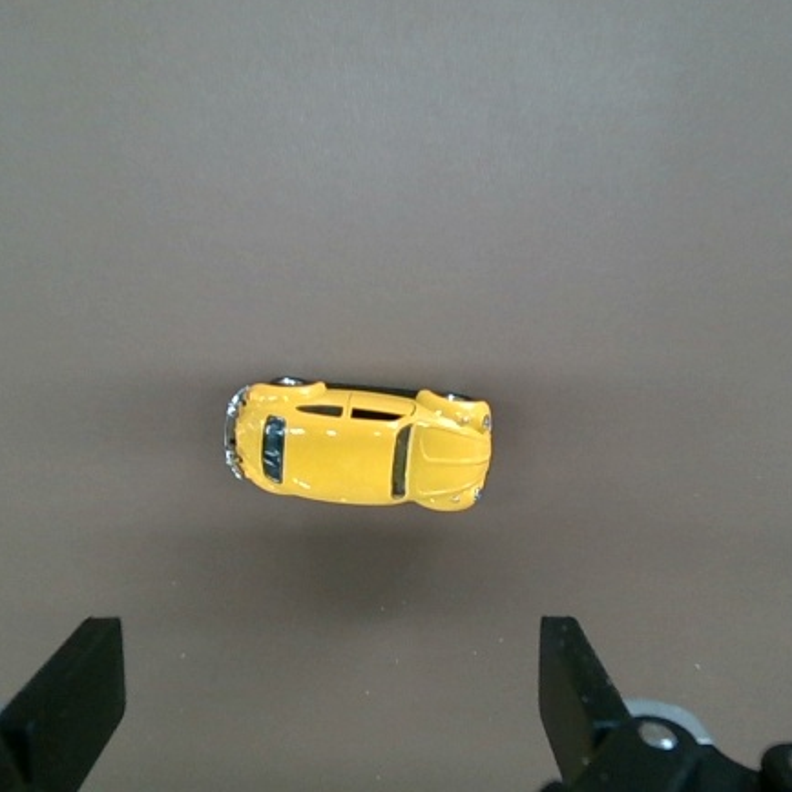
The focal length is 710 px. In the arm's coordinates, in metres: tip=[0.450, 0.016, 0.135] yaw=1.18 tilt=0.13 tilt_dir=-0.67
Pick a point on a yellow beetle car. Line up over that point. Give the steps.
Yellow beetle car: at (338, 444)
Where the gripper would land: (360, 466)
Error right in the picture ≈ -0.008 m
Error up in the picture ≈ 0.009 m
Picture right, in the arm's axes = (cos(yaw), sin(yaw)) = (cos(1.18), sin(1.18)) = (0.381, 0.925)
Picture up, in the arm's axes = (-sin(yaw), cos(yaw)) = (-0.925, 0.381)
Move = error right × picture right + error up × picture up = -0.008 × (0.381, 0.925) + 0.009 × (-0.925, 0.381) = (-0.011, -0.004) m
Goal = tip + move = (0.450, 0.016) + (-0.011, -0.004) = (0.439, 0.012) m
Distance to move = √((-0.011)² + (-0.004)²) = 0.012 m
Lined up already (within 0.02 m)? 0.012 < 0.02, so yes
